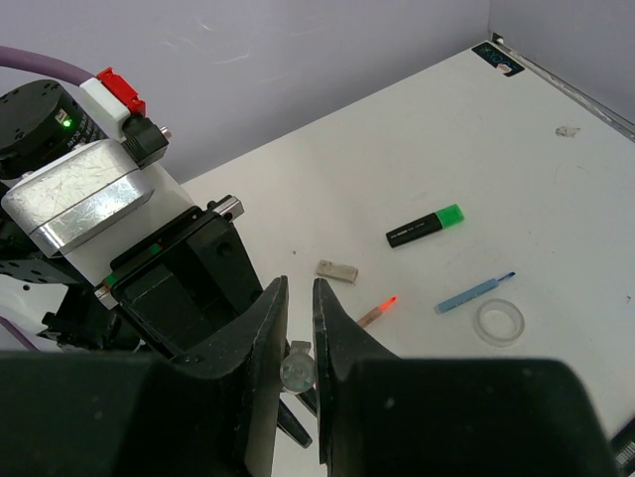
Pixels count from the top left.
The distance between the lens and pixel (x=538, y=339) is 429 millimetres.
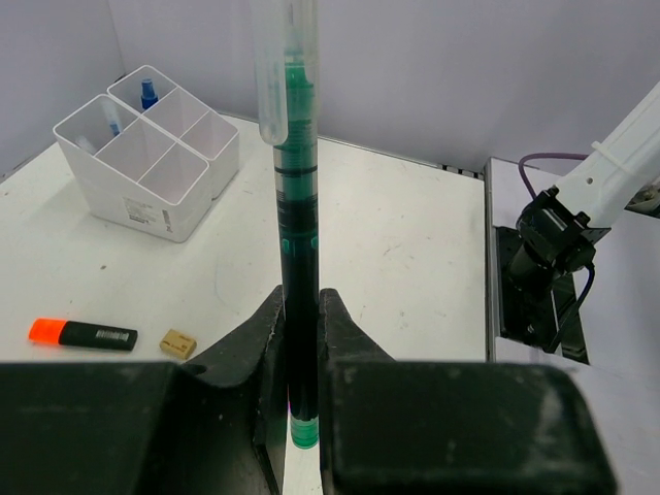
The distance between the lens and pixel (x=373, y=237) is 595 millimetres.
